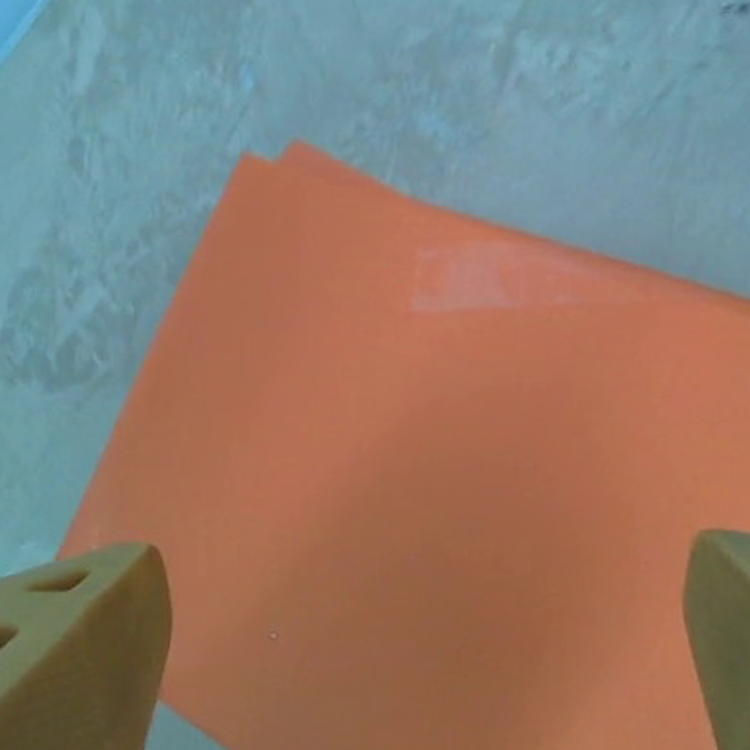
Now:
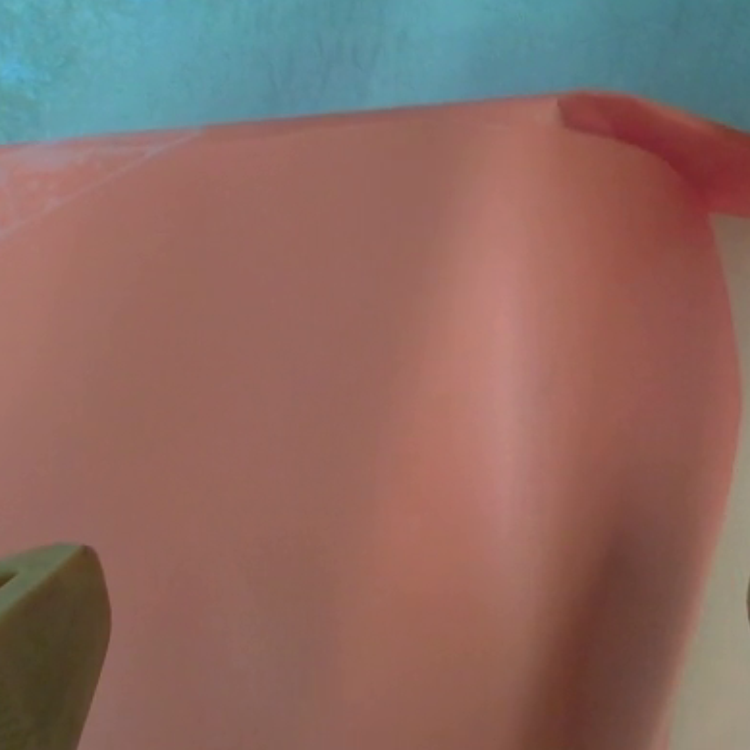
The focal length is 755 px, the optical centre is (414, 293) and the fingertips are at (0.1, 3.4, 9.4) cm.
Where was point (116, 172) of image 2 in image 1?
[624, 299]
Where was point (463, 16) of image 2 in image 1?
out of view
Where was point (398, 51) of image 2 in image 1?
out of view
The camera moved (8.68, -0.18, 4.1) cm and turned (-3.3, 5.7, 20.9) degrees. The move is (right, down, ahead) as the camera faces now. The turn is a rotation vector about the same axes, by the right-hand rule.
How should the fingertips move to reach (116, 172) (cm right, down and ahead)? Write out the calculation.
Match in image 1: (624, 299)
Lens distortion: small
With the camera's turn undone = (624, 299) rotated by (3.3, -5.7, -20.9) degrees = (528, 196)
Shift in x = 528 - 116 = 412 px
Pixels from centre = 528 - 414 = 114 px
Depth = (focal length * move right - pixels from centre * move ahead) / shift = (755 * 8.68 - 114 * 4.1) / 412 = (6553.4 - 467.4) / 412 = 6086 / 412 = 14.8 cm
Right of the camera = (x - centre x) * depth / focal length = (116 - 414) * 14.8 / 755 = -5.8 cm
Down from the camera = (y - centre y) * depth / focal length = (172 - 293) * 14.8 / 755 = -2.4 cm
From the fingertips = (right, down, depth) - fingertips = (-5.8, -2.4, 14.8) - (0.1, 3.4, 9.4) = (-5.9, -5.8, 5.4) cm
Would closing now pinch that exact spot? no
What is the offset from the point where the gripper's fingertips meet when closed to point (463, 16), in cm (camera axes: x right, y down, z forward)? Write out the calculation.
Match in image 1: out of view, so can't triangulate
Estimated depth: about 20.2 cm
Right of the camera = (x - centre x) * depth / focal length = (463 - 414) * 20.2 / 755 = 1.3 cm
Down from the camera = (y - centre y) * depth / focal length = (16 - 293) * 20.2 / 755 = -7.4 cm
From the fingertips = (right, down, depth) - fingertips = (1.3, -7.4, 20.2) - (0.1, 3.4, 9.4) = (1.2, -10.8, 10.8) cm
Would closing now pinch that exact spot? no
